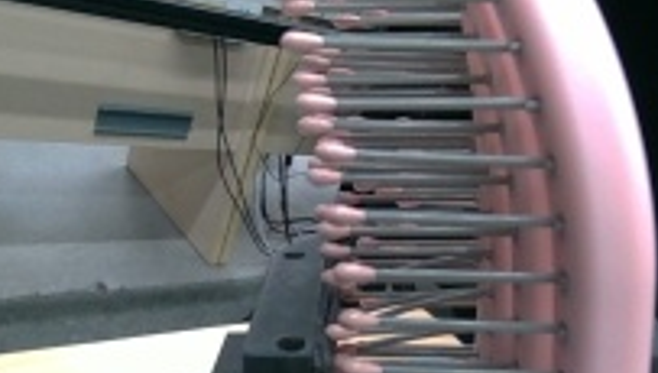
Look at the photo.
more remote of the spot at 225,72 and the spot at 604,300 ... The spot at 225,72
the spot at 542,163 observed depth ... 0.08 m
the spot at 50,1 depth ... 1.00 m
